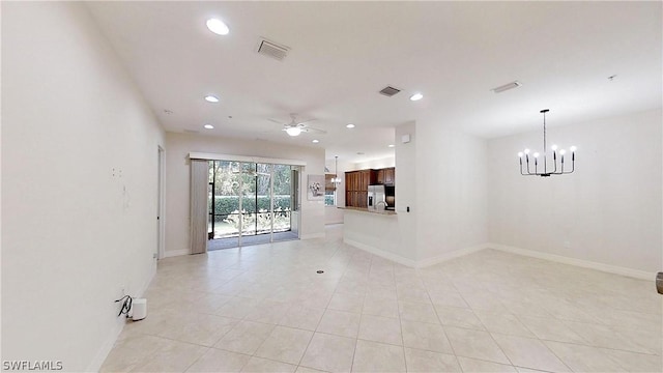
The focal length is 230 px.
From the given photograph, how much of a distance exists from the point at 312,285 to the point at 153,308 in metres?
2.08

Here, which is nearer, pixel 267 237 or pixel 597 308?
pixel 597 308

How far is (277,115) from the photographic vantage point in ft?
13.4

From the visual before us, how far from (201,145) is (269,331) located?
15.6 ft

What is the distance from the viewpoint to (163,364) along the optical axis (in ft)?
6.43

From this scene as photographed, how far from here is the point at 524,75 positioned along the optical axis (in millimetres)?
2646

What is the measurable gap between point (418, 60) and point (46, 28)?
2754mm

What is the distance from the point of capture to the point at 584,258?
4469 millimetres

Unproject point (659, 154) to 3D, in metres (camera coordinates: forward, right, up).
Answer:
(3.75, 5.41, 0.52)

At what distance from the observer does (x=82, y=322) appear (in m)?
1.66

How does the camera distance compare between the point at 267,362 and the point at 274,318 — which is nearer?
the point at 267,362

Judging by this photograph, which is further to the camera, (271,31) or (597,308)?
(597,308)

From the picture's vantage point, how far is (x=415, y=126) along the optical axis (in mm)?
4418

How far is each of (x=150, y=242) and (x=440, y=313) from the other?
4.50 meters

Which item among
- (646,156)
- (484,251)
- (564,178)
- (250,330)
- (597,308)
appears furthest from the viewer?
(484,251)

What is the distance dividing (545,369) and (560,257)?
13.5 feet

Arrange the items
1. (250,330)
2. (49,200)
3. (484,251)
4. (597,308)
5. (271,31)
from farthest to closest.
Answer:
(484,251) > (597,308) > (250,330) > (271,31) > (49,200)

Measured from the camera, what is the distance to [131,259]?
2.76 m

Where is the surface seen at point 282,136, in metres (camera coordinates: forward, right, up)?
(5.70, -1.23, 1.26)

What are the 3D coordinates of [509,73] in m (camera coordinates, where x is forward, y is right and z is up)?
(2.60, 2.03, 1.30)

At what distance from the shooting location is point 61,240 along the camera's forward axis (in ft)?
4.71

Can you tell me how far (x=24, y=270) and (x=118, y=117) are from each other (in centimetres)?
177

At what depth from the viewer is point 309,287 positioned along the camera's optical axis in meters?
3.52
